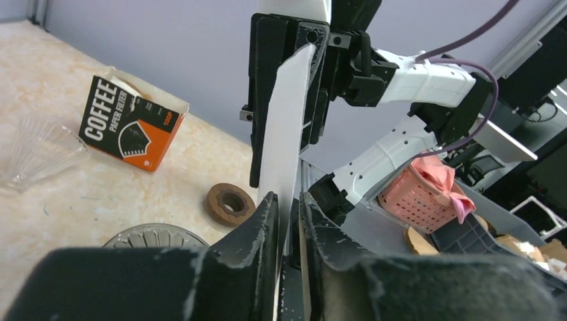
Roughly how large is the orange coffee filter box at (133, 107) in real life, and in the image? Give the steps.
Real span ≈ 14.0 cm
Opposite edges: (110, 154), (146, 82)
Apparent span = √((146 - 110)² + (154 - 82)²) = 80 px
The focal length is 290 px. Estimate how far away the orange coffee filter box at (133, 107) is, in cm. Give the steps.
Distance = focal length × real span / apparent span = 290 × 14.0 / 80 = 50.8 cm
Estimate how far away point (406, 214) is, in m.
0.963
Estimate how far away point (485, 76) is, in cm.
45.8
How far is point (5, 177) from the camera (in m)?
0.379
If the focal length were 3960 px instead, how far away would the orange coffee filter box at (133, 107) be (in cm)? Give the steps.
Distance = focal length × real span / apparent span = 3960 × 14.0 / 80 = 693.0 cm
